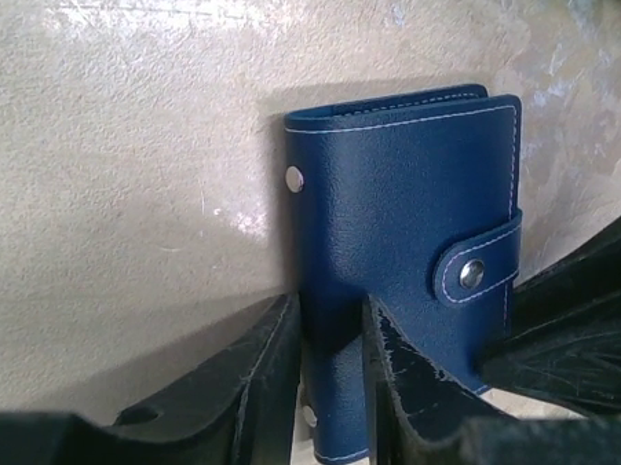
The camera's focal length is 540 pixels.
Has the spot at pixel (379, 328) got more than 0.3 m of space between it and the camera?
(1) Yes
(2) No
(2)
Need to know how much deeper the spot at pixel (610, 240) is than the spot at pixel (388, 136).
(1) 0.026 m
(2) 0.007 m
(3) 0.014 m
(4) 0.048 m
(1)
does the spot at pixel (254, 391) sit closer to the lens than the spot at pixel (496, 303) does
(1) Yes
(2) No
(1)
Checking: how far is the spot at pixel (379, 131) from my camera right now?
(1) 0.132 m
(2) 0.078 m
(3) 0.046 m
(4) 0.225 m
(1)
